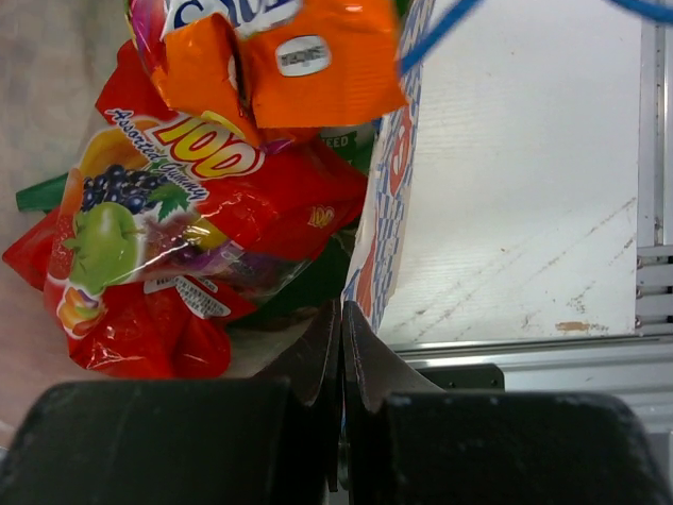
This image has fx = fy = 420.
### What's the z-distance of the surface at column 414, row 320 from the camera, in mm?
The depth is 409 mm.

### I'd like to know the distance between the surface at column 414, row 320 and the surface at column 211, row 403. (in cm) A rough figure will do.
Estimated: 39 cm.

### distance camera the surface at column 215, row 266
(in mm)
I'd say 160 mm.

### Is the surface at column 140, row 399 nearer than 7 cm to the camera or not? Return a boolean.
true

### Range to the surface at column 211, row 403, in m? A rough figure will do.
Somewhere near 0.03 m.

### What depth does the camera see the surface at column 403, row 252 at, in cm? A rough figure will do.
Estimated at 40 cm.

